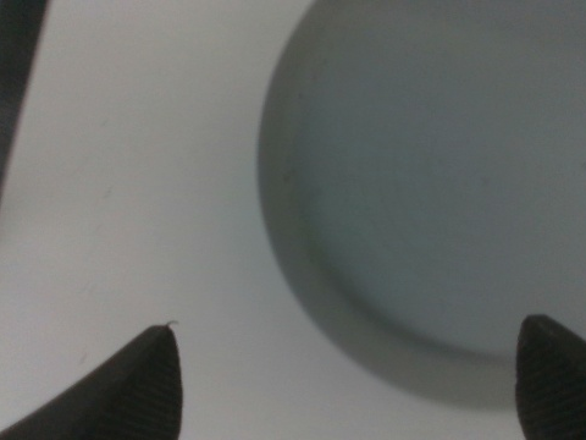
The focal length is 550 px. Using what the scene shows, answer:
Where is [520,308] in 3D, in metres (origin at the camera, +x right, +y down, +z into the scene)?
(0.095, 0.037, 0.225)

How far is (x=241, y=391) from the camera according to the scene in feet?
0.758

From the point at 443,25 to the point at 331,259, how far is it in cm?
10.6

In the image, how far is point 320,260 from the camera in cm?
22.7

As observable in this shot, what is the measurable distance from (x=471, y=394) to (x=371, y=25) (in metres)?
0.158

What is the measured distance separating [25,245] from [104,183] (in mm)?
41

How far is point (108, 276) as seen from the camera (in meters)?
0.230

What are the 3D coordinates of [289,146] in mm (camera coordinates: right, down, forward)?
(-1, -30, 224)

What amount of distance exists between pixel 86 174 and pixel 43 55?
51 millimetres

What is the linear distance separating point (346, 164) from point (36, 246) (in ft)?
0.425

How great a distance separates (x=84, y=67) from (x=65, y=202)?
5.5cm

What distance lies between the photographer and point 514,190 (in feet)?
0.733

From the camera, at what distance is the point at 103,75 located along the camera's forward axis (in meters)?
0.229

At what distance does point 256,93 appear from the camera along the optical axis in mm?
226

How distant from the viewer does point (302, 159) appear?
22.5 centimetres

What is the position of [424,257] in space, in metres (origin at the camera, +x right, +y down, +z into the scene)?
(0.054, 0.015, 0.226)

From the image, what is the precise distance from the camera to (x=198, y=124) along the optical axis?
227 mm

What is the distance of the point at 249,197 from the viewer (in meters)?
0.227
